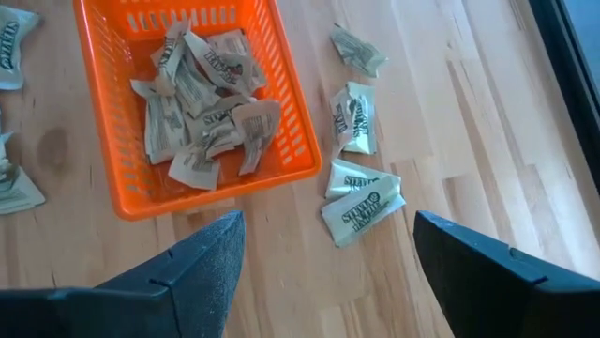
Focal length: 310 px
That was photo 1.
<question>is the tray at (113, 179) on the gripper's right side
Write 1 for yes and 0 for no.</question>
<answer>0</answer>
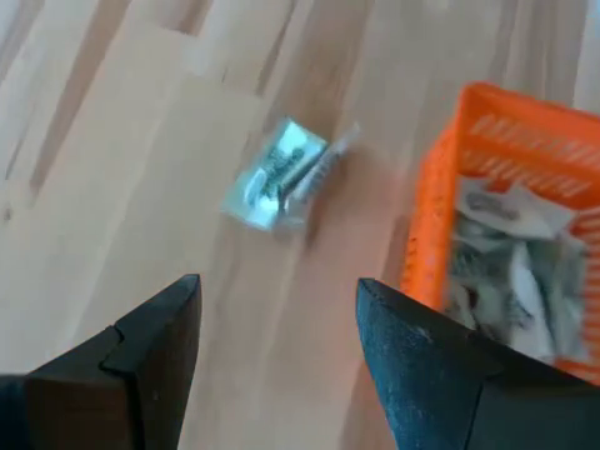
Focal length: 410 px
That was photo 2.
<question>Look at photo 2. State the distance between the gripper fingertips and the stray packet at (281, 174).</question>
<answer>about 112 mm</answer>
